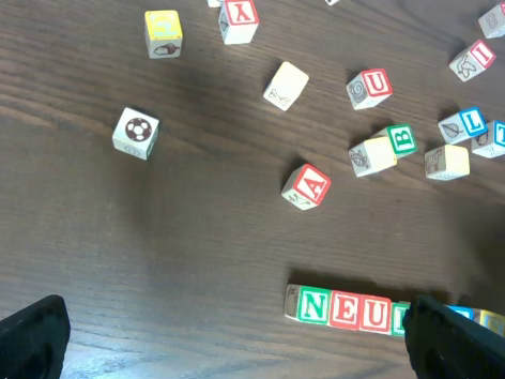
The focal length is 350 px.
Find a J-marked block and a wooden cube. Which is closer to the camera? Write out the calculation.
J-marked block: pixel (306, 187), depth: about 31.6 cm
Wooden cube: pixel (370, 87), depth: about 35.7 cm
Comparison: 31.6 < 35.7
Answer: J-marked block
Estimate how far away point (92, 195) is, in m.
0.30
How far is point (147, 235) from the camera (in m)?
0.30
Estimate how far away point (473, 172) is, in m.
0.41
